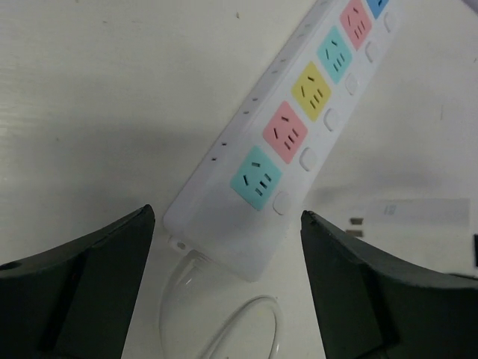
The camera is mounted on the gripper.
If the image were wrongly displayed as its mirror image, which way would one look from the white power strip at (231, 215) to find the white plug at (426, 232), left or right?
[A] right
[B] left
B
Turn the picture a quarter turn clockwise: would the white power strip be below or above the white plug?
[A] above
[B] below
A
